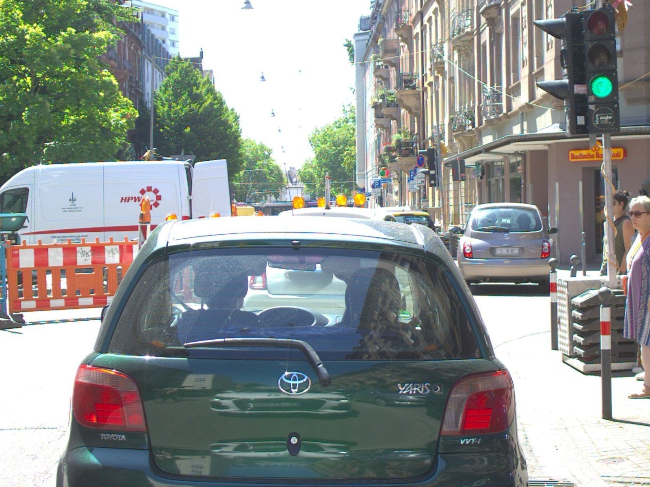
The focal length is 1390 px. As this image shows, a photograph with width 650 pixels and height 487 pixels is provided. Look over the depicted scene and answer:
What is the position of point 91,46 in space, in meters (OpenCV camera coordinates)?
(-6.58, -5.50, 39.08)

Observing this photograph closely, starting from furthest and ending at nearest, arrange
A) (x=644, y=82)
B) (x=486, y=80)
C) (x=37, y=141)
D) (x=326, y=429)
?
(x=486, y=80)
(x=37, y=141)
(x=644, y=82)
(x=326, y=429)

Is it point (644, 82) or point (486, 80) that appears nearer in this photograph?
point (644, 82)

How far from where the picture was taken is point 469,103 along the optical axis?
184 feet

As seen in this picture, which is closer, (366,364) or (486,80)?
(366,364)

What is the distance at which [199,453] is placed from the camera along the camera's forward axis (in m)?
4.46

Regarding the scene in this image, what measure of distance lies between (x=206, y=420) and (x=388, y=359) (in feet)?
2.22

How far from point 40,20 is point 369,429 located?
120 ft

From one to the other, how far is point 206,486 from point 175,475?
0.11m

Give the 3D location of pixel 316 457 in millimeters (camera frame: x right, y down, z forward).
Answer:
(-27, 673, 4412)

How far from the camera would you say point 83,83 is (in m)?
40.1

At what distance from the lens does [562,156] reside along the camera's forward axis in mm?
35243

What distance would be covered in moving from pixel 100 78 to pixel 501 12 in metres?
13.1

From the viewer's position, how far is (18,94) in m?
38.6

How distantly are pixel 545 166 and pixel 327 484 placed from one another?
34.7m

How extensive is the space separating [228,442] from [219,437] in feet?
0.22

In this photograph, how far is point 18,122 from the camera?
136 ft

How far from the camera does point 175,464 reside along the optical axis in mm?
4483

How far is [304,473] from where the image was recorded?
4.41 m

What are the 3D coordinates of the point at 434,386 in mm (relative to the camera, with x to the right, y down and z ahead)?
(351, 457, 4490)

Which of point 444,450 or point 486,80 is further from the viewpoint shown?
point 486,80

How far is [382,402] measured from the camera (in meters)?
4.43

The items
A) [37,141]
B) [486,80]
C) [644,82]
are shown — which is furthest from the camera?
[486,80]
